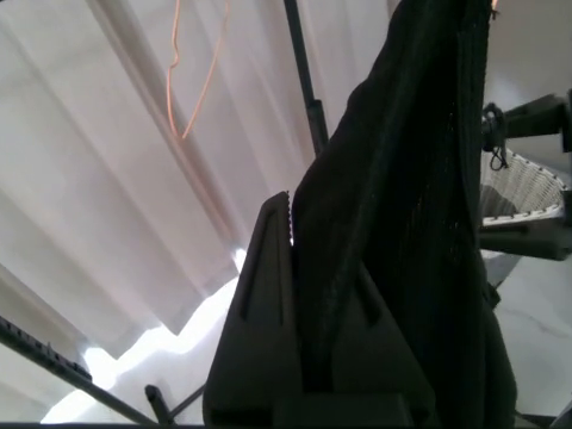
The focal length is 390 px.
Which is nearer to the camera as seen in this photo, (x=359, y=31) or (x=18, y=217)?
(x=18, y=217)

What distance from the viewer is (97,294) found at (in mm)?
1081

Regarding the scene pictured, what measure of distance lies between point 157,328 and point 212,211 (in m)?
0.454

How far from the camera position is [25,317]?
100.1 centimetres

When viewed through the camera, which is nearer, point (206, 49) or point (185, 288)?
point (206, 49)

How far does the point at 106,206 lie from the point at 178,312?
0.481 m

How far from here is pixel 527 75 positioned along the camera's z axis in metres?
1.445

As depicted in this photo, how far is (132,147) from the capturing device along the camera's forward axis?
3.074 feet

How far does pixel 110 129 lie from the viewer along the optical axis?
0.883 m

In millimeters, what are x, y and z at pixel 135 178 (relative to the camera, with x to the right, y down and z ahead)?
(-393, -94, 981)

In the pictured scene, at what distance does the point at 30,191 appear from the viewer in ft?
2.763

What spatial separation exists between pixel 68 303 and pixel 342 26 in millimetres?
1092

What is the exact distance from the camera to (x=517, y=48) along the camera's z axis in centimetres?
141.8

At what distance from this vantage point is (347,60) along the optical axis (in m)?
1.153

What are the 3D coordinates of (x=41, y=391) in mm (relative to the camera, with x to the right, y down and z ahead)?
(-760, 550, 1136)

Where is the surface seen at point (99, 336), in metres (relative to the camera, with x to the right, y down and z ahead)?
(-0.583, 0.382, 1.162)

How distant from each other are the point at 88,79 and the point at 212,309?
0.847 metres

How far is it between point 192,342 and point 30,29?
0.998 metres

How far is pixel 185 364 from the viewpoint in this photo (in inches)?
48.92

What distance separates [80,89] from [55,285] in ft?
1.747
